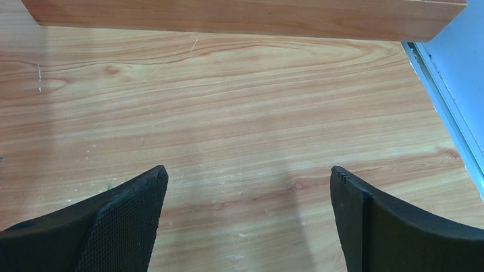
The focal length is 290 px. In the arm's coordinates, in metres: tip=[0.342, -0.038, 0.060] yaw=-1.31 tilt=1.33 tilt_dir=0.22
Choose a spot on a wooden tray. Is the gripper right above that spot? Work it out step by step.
Wooden tray: at (373, 7)
Spot straight below the gripper: (238, 197)
Error right in the picture ≈ 0.101 m
Error up in the picture ≈ 0.154 m
Picture right, in the arm's axes = (cos(yaw), sin(yaw)) = (cos(-1.31), sin(-1.31)) = (0.258, -0.966)
Picture up, in the arm's axes = (-sin(yaw), cos(yaw)) = (0.966, 0.258)
Move = error right · picture right + error up · picture up = 0.101 · (0.258, -0.966) + 0.154 · (0.966, 0.258) = (0.175, -0.058) m
New position = tip + move = (0.342, -0.038) + (0.175, -0.058) = (0.517, -0.096) m
Distance to move = √(0.175² + (-0.058)²) = 0.184 m
Lined up (within 0.02 m)? 0.184 ≥ 0.02, so no
